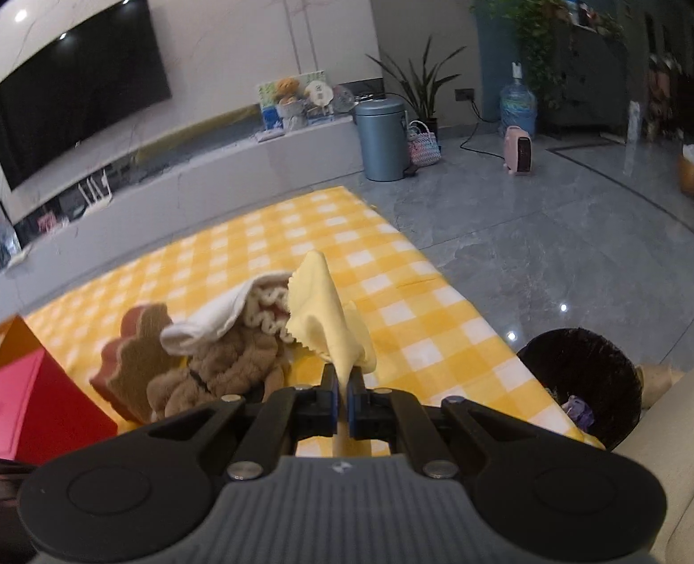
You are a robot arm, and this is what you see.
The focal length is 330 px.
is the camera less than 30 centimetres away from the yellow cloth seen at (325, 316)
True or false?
true
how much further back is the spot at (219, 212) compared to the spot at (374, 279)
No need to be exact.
125 centimetres
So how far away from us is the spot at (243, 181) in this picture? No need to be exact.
158 centimetres
